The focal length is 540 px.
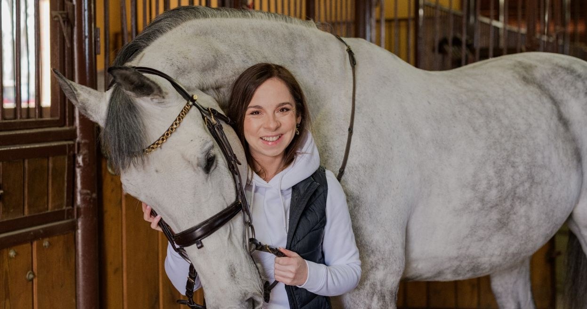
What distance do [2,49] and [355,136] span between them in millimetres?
1116

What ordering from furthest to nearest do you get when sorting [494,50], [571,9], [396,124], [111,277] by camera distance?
[571,9] > [494,50] > [111,277] > [396,124]

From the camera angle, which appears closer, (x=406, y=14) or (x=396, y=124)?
(x=396, y=124)

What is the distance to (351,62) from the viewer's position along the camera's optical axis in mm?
1649

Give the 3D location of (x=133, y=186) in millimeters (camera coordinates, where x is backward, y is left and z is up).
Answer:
(-1139, 339, -69)

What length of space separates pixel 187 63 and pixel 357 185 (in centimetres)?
59

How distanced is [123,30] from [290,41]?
2.81 feet

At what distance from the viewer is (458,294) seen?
3320 mm

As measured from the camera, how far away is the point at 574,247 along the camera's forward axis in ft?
8.11

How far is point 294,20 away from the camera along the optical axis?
1.63 metres

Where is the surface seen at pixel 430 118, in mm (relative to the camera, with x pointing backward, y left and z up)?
(-1744, -443, 116)

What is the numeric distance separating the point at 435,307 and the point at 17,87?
2690mm

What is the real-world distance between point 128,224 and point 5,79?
1735mm

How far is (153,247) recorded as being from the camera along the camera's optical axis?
223 centimetres

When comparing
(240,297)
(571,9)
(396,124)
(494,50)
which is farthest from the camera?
(571,9)

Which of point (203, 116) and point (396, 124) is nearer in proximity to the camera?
point (203, 116)

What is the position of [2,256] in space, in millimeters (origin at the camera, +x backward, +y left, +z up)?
(-1605, 869, -305)

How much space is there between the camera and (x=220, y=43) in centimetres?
141

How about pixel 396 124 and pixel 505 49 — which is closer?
pixel 396 124

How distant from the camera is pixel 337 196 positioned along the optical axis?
4.37 ft

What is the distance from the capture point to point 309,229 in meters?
1.28

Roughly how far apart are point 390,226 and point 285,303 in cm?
43

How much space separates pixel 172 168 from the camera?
1.12m
